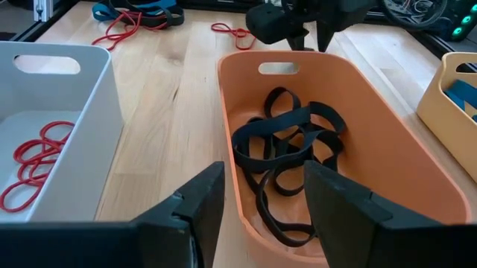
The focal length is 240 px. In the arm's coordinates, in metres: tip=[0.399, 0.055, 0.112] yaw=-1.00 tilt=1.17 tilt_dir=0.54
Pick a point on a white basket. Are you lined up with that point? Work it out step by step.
White basket: at (43, 97)
Going straight down, the gripper lands at: (249, 219)
Error right in the image ~ -0.214 m
Error up in the image ~ 0.147 m
Image right, in the arm's axes = (cos(yaw), sin(yaw)) = (cos(-1.00), sin(-1.00)) = (0.540, -0.841)
Image up, in the arm's axes = (-sin(yaw), cos(yaw)) = (0.841, 0.540)
Move = error right * image right + error up * image up = -0.214 * (0.540, -0.841) + 0.147 * (0.841, 0.540) = (0.008, 0.259) m
New position = tip + move = (0.399, 0.055) + (0.008, 0.259) = (0.407, 0.314) m
Length of the move = sqrt(0.008**2 + 0.259**2) = 0.259 m
Lined up (within 0.02 m)? 0.259 >= 0.02, so no
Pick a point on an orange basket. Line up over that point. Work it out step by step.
Orange basket: at (384, 159)
Going straight down, the gripper lands at: (249, 219)
Error right in the image ~ 0.124 m
Error up in the image ~ 0.070 m
Image right, in the arm's axes = (cos(yaw), sin(yaw)) = (cos(-1.00), sin(-1.00)) = (0.540, -0.841)
Image up, in the arm's axes = (-sin(yaw), cos(yaw)) = (0.841, 0.540)
Move = error right * image right + error up * image up = 0.124 * (0.540, -0.841) + 0.070 * (0.841, 0.540) = (0.126, -0.066) m
New position = tip + move = (0.399, 0.055) + (0.126, -0.066) = (0.525, -0.011) m
Length of the move = sqrt(0.126**2 + (-0.066)**2) = 0.142 m
Lined up before moving (within 0.02 m)? 0.142 >= 0.02, so no
